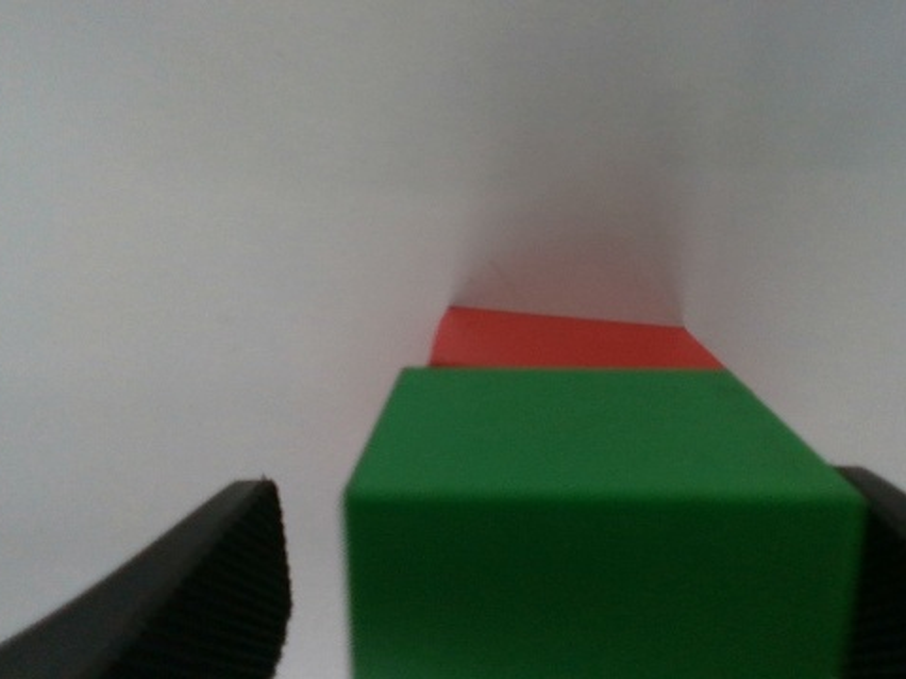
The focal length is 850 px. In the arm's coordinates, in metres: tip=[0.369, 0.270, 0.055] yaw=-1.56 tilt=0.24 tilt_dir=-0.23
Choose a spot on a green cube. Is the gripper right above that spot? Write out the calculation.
Green cube: at (601, 510)
Spot straight below the gripper: (555, 573)
Offset right in the image ≈ 0.002 m
Offset up in the image ≈ 0.018 m
Image right, in the arm's axes = (cos(yaw), sin(yaw)) = (cos(-1.56), sin(-1.56)) = (0.011, -1.000)
Image up, in the arm's axes = (-sin(yaw), cos(yaw)) = (1.000, 0.011)
Move = offset right × image right + offset up × image up = 0.002 × (0.011, -1.000) + 0.018 × (1.000, 0.011) = (0.018, -0.002) m
New position = tip + move = (0.369, 0.270) + (0.018, -0.002) = (0.387, 0.268) m
Length of the move = √(0.018² + (-0.002)²) = 0.018 m
Lined up (within 0.02 m)? 0.018 < 0.02, so yes
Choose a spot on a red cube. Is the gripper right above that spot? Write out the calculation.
Red cube: at (561, 340)
Spot straight below the gripper: (555, 573)
Offset right in the image ≈ 0.005 m
Offset up in the image ≈ 0.028 m
Image right, in the arm's axes = (cos(yaw), sin(yaw)) = (cos(-1.56), sin(-1.56)) = (0.011, -1.000)
Image up, in the arm's axes = (-sin(yaw), cos(yaw)) = (1.000, 0.011)
Move = offset right × image right + offset up × image up = 0.005 × (0.011, -1.000) + 0.028 × (1.000, 0.011) = (0.028, -0.005) m
New position = tip + move = (0.369, 0.270) + (0.028, -0.005) = (0.397, 0.265) m
Length of the move = √(0.028² + (-0.005)²) = 0.028 m
Lined up (within 0.02 m)? 0.028 ≥ 0.02, so no
